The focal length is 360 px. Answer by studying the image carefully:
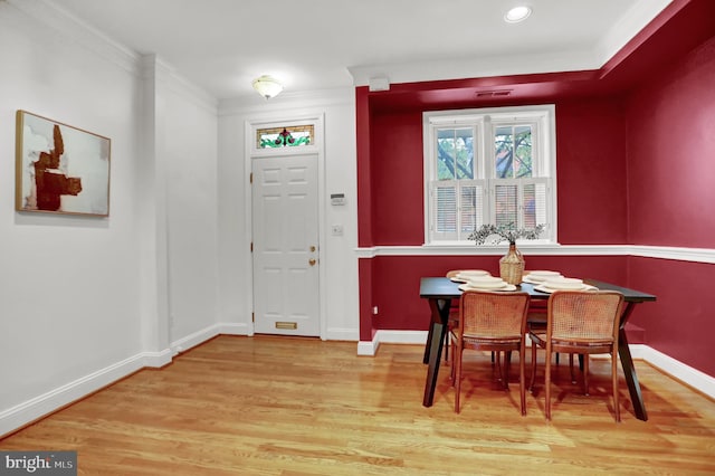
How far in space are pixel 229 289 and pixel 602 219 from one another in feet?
13.9

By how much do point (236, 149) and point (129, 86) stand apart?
1291 mm

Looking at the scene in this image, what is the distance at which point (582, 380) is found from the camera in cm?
276

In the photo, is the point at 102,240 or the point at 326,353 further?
the point at 326,353

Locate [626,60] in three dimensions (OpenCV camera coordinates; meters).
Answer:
(2.19, -1.44, 2.90)

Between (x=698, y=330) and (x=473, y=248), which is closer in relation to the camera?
(x=698, y=330)

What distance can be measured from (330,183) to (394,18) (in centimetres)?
179

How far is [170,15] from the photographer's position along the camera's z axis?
270cm

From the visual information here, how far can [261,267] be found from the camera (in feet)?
14.0

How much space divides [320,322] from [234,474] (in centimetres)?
231

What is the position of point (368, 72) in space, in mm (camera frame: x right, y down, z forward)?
(107, -1665, 3582)

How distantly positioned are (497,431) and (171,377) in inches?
104

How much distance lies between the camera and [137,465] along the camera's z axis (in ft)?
6.24

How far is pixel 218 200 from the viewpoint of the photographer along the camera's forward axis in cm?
435

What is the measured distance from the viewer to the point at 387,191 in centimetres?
404

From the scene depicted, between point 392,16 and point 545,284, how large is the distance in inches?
92.1

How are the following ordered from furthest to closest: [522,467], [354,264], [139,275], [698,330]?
[354,264], [139,275], [698,330], [522,467]

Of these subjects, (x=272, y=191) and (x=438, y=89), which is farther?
(x=272, y=191)

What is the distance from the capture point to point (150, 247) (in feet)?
10.9

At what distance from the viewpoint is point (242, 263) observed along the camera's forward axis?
4.30 metres

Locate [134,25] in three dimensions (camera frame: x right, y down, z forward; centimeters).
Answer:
(-176, -168, 282)

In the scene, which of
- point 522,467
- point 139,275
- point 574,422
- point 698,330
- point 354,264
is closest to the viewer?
point 522,467

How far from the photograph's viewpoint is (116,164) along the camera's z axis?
309cm
